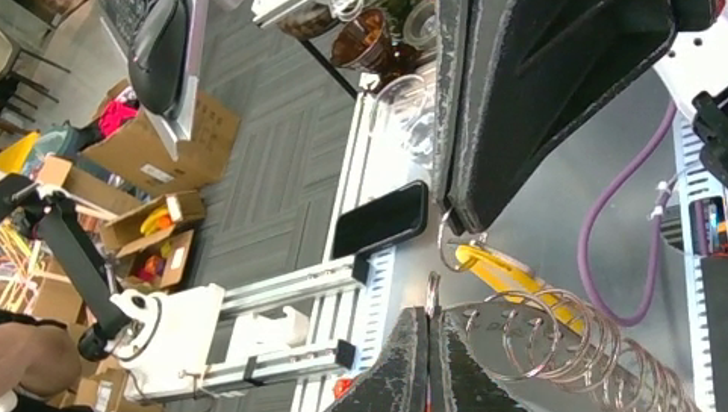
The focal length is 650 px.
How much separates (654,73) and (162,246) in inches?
99.85

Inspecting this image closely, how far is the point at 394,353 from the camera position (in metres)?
0.113

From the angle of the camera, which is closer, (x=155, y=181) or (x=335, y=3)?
(x=335, y=3)

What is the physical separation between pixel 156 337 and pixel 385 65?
1.603 ft

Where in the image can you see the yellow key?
[504, 274]

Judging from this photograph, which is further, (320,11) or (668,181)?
(320,11)

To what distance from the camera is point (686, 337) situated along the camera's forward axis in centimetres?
50.0

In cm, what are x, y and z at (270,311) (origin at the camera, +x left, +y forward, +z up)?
(12.5, 90.5, -14.5)

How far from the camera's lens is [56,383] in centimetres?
91.1

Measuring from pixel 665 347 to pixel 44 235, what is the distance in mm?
818

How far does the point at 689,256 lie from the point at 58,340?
2.611 feet

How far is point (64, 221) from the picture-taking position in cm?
95.0

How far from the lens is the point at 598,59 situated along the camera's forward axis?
0.557 feet

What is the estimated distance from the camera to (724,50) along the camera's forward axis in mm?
425

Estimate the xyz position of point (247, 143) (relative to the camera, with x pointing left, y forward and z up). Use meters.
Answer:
(0.515, 3.062, 0.281)

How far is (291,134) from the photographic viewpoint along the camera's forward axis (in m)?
2.823

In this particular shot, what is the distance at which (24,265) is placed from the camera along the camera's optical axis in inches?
113.66

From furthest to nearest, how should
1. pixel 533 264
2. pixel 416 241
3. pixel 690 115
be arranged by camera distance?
pixel 416 241 → pixel 533 264 → pixel 690 115
